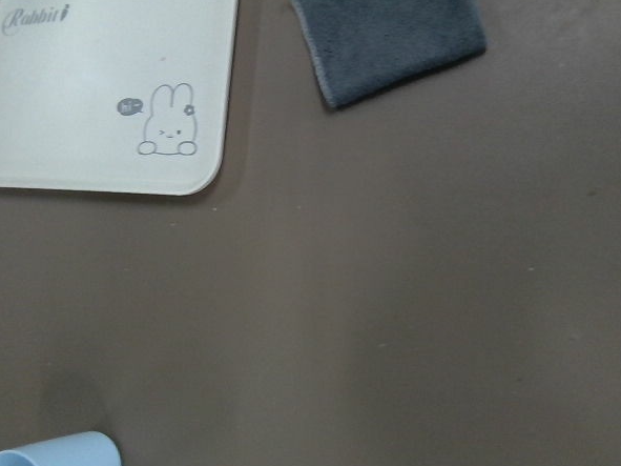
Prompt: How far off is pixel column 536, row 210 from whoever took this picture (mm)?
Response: Close to 325 mm.

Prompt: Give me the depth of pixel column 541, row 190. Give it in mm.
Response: I'd estimate 324 mm.

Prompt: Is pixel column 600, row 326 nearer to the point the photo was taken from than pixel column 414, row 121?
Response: Yes.

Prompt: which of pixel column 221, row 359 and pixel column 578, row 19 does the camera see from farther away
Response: Pixel column 221, row 359 is further away.

